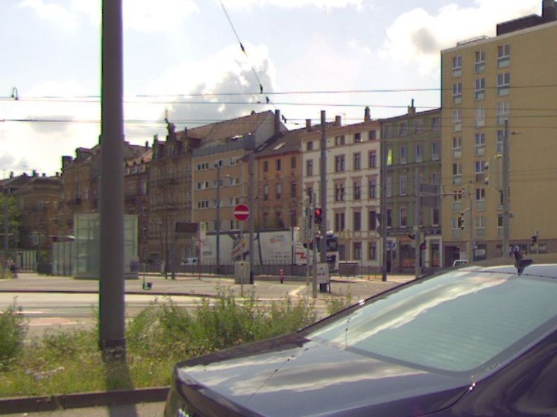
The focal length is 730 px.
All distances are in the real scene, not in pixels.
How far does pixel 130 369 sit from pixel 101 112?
3.07 metres

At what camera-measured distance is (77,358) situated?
8.01m

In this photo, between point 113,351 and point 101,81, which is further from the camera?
point 101,81

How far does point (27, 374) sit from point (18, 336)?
2395mm

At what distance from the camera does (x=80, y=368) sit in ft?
25.5

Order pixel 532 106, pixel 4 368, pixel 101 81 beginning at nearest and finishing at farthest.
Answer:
pixel 4 368 → pixel 101 81 → pixel 532 106

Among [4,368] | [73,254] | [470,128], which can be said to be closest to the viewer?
[4,368]

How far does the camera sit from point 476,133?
72869 millimetres

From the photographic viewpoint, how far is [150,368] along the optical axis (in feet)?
24.7

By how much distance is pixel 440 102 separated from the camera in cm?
7673

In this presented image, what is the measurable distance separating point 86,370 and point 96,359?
0.19 metres

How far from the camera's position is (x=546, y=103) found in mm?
66354

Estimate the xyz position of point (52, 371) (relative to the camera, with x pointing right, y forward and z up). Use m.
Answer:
(-2.20, 7.71, -1.57)

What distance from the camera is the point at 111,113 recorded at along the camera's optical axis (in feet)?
30.0

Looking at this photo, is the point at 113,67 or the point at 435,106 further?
the point at 435,106

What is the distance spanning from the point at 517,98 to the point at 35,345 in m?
65.8

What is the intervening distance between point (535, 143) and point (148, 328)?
6289 cm

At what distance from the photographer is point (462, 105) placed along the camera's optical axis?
7422cm

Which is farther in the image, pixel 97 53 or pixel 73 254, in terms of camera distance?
pixel 73 254

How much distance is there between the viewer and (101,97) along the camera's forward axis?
9196 millimetres

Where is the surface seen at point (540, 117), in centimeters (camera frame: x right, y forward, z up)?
(2470, 6680, 835)

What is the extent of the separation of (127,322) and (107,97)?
308 cm

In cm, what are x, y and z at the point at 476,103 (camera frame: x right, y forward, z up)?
(2019, 7310, 1037)
